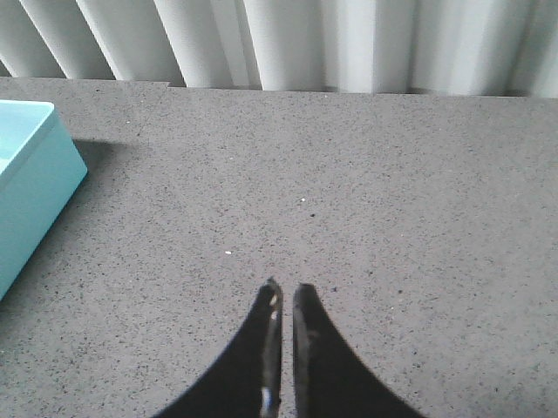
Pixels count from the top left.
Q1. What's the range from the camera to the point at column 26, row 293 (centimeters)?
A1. 45.2

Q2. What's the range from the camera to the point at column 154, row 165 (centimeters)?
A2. 55.4

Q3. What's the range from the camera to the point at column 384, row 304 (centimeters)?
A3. 39.1

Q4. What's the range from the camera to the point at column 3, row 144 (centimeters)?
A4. 57.7

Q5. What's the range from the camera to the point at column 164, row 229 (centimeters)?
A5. 48.4

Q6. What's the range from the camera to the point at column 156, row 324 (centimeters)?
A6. 41.0

